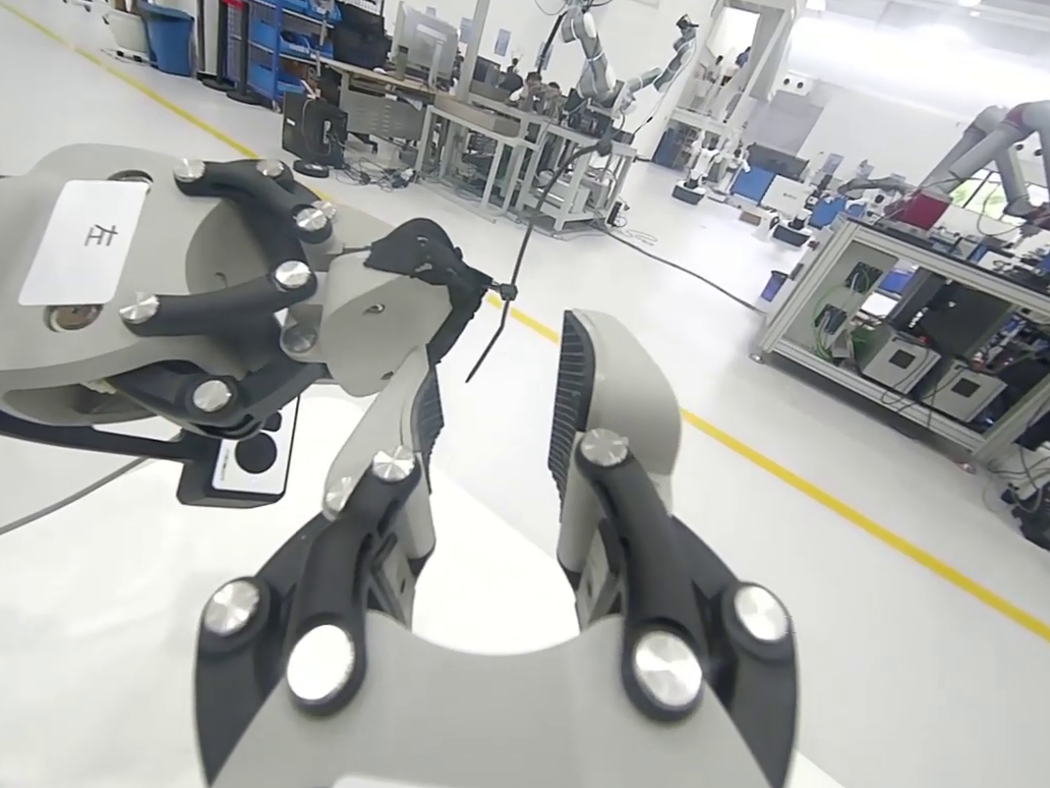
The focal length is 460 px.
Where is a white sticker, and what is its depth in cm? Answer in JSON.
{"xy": [85, 243], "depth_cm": 11.3}
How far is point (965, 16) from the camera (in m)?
4.529
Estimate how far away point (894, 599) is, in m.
1.468
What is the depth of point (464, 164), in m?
4.180
